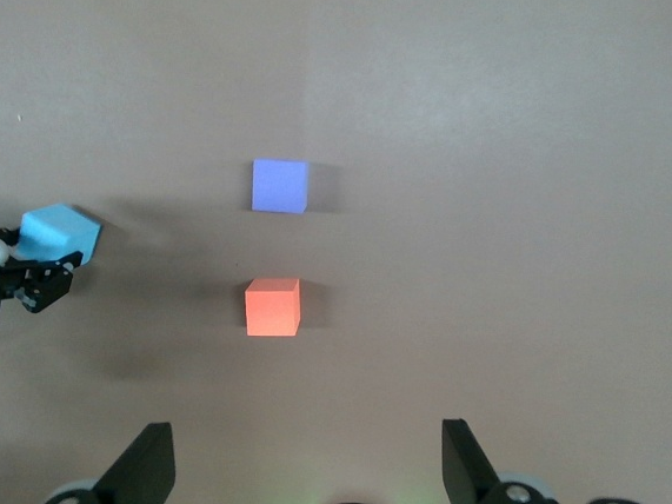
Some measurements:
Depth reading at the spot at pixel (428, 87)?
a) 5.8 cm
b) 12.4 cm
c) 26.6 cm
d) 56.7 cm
d
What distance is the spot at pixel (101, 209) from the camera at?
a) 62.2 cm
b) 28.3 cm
a
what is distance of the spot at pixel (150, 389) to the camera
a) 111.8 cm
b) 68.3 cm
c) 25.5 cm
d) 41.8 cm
b
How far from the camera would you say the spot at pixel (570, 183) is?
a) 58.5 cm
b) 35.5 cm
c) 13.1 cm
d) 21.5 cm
a
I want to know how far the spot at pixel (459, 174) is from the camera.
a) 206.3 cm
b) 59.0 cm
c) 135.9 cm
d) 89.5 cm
b
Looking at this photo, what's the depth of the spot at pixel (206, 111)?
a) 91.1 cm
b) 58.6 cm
b
